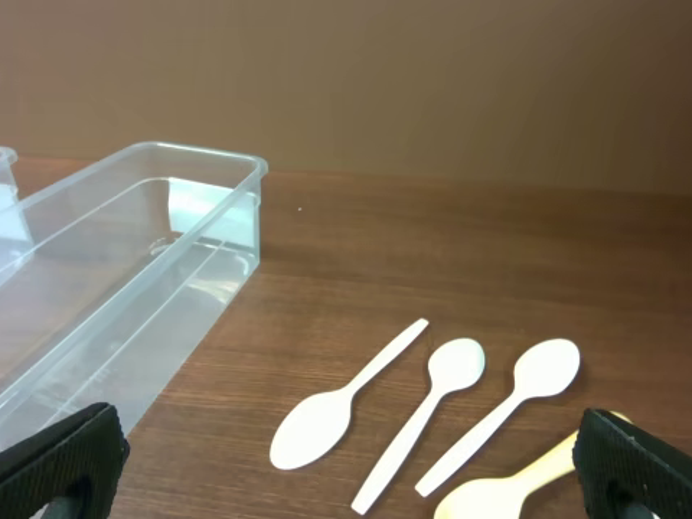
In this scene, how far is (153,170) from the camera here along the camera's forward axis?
430mm

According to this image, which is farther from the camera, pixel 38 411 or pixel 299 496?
pixel 299 496

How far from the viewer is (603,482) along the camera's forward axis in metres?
0.09

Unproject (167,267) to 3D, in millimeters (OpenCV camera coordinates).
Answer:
(-108, 5, 284)

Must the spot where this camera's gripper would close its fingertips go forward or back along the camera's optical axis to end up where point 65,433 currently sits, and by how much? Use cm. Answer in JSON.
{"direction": "back", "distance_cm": 1.7}

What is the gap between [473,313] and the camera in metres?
0.40

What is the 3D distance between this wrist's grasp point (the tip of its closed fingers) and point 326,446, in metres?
0.21

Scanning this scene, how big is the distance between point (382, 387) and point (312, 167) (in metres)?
0.38

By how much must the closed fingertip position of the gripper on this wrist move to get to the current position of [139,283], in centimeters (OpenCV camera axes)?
(-11.6, -2.1, 16.6)

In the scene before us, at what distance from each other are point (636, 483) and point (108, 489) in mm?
95

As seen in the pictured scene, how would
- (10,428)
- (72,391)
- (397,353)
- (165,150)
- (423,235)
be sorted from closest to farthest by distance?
(10,428)
(72,391)
(397,353)
(165,150)
(423,235)

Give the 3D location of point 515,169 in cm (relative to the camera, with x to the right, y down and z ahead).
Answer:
(22.6, -12.0, 62.1)

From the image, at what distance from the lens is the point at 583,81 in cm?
55.4

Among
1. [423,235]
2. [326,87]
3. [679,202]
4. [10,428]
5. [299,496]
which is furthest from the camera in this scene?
[679,202]

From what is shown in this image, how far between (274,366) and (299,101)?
0.36 m

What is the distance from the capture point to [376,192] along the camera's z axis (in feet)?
1.93

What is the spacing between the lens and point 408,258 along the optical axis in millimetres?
468

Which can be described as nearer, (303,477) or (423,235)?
(303,477)

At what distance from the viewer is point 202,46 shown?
1.798 ft

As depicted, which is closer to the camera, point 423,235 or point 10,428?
point 10,428

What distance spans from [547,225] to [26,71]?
0.66 metres

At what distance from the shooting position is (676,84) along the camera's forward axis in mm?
552

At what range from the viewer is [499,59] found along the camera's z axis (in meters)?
0.55

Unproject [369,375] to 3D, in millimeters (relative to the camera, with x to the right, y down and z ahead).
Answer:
(17, 84, 337)

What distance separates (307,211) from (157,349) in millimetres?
274

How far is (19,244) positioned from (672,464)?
38.4cm

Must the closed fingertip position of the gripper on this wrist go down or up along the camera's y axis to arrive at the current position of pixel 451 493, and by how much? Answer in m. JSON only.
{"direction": "down", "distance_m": 0.098}
